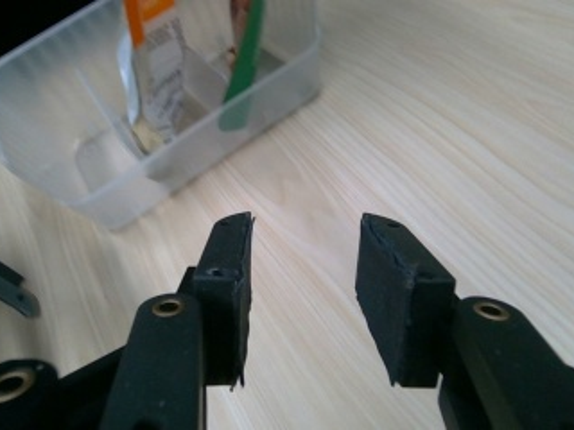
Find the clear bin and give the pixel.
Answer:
(110, 180)

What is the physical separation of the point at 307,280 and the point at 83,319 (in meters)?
0.157

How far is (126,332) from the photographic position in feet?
0.814

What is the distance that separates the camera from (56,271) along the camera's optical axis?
28.6 centimetres

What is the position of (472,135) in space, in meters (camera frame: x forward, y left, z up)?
(0.277, -0.128, 0.055)

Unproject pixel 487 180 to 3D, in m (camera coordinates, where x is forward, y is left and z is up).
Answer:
(0.256, -0.128, 0.022)

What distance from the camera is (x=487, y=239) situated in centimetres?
23.5

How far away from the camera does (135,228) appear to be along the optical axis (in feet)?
0.962

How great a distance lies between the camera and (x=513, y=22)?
0.329 meters

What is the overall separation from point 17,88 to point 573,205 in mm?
399

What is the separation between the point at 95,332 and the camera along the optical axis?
25.2 cm

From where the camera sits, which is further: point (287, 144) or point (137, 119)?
point (287, 144)

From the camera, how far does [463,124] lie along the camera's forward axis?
283mm

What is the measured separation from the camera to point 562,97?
0.913 ft

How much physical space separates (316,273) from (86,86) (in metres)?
0.258

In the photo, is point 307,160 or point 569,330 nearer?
point 569,330

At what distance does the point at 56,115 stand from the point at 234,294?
0.339 meters

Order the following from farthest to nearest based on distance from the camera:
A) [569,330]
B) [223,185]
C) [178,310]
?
1. [223,185]
2. [569,330]
3. [178,310]
